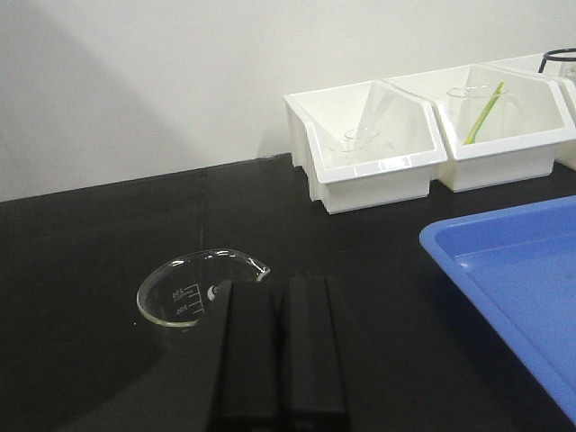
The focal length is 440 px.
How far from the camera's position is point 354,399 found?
0.233ft

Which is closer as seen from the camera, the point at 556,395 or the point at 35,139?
the point at 556,395

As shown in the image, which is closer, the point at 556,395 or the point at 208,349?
the point at 208,349

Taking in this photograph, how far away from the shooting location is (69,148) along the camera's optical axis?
734 millimetres

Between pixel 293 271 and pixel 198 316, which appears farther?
pixel 293 271

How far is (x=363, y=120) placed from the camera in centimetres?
70.9

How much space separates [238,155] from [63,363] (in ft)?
1.543

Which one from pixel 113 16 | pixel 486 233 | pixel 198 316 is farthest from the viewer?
pixel 113 16

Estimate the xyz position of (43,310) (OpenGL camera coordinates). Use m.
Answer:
(-0.240, -0.112, -0.446)

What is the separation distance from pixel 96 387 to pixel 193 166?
0.477 metres

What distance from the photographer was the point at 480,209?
51.3cm

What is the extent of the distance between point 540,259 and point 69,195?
672 millimetres

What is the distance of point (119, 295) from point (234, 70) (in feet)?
1.374

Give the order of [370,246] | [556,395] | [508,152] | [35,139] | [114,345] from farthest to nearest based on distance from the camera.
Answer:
[35,139], [508,152], [370,246], [114,345], [556,395]

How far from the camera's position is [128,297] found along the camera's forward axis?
0.447 metres

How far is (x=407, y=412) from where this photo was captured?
0.068m

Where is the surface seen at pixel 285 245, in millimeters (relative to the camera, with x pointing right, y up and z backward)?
(3, -53, -499)

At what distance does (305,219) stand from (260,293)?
448 millimetres

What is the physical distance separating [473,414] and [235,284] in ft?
0.811

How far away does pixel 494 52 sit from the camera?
0.775m

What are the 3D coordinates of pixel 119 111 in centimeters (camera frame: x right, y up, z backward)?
(-26.6, 14.2, -72.2)

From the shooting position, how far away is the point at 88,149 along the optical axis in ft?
2.423

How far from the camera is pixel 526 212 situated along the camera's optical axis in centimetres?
43.0
